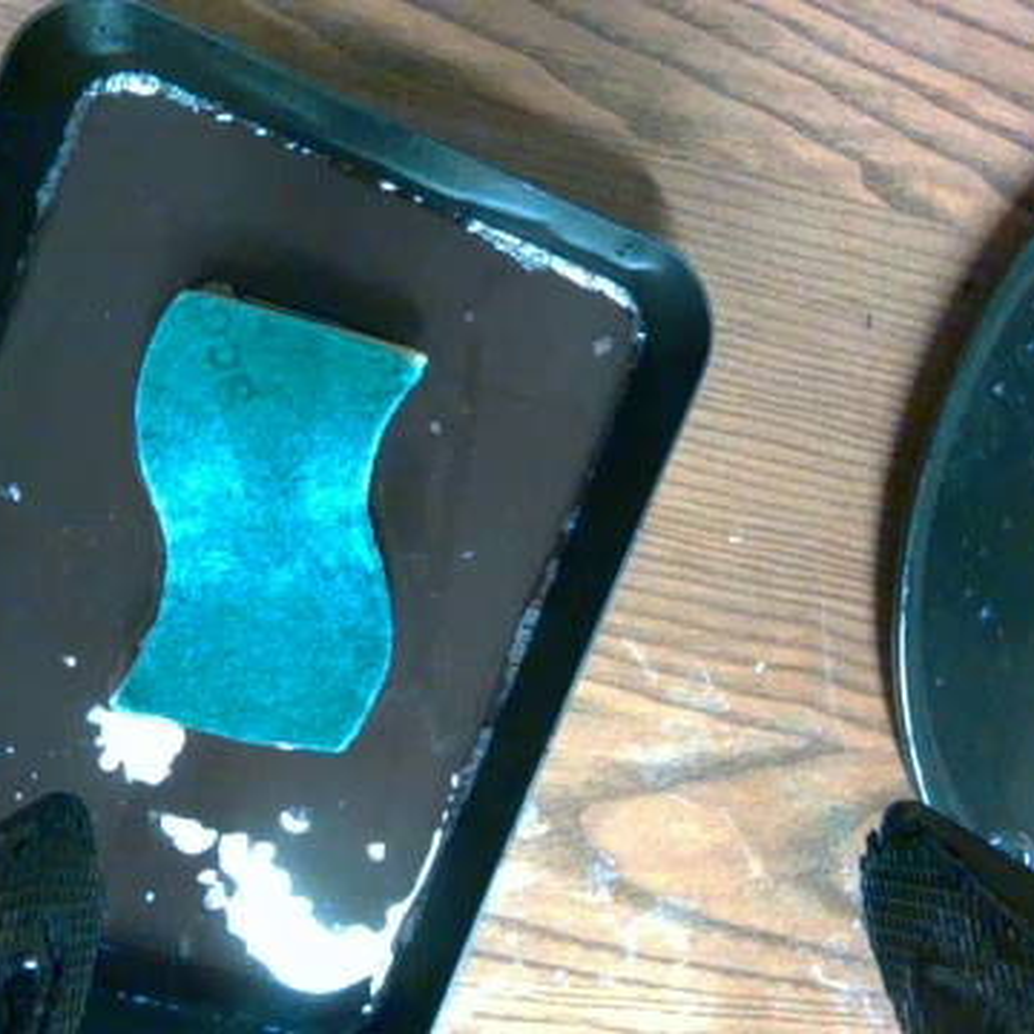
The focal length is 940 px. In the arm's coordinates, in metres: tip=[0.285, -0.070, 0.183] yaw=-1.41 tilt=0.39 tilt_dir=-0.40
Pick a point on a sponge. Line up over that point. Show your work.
Sponge: at (277, 389)
Going straight down, the gripper lands at: (350, 563)
Offset right in the image ≈ -0.019 m
Offset up in the image ≈ 0.048 m
Image right, in the arm's axes = (cos(yaw), sin(yaw)) = (cos(-1.41), sin(-1.41)) = (0.160, -0.987)
Image up, in the arm's axes = (-sin(yaw), cos(yaw)) = (0.987, 0.160)
Move = offset right × image right + offset up × image up = -0.019 × (0.160, -0.987) + 0.048 × (0.987, 0.160) = (0.044, 0.026) m
New position = tip + move = (0.285, -0.070) + (0.044, 0.026) = (0.329, -0.044) m
Distance to move = √(0.044² + 0.026²) = 0.051 m
Lined up to begin with (within 0.02 m)? 0.051 ≥ 0.02, so no
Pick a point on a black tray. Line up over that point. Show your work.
Black tray: at (84, 41)
Going straight down, the gripper lands at: (350, 563)
Offset right in the image ≈ -0.067 m
Offset up in the image ≈ 0.136 m
Image right, in the arm's axes = (cos(yaw), sin(yaw)) = (cos(-1.41), sin(-1.41)) = (0.160, -0.987)
Image up, in the arm's axes = (-sin(yaw), cos(yaw)) = (0.987, 0.160)
Move = offset right × image right + offset up × image up = -0.067 × (0.160, -0.987) + 0.136 × (0.987, 0.160) = (0.124, 0.088) m
New position = tip + move = (0.285, -0.070) + (0.124, 0.088) = (0.409, 0.018) m
Distance to move = √(0.124² + 0.088²) = 0.152 m
Lined up to begin with (within 0.02 m)? 0.152 ≥ 0.02, so no
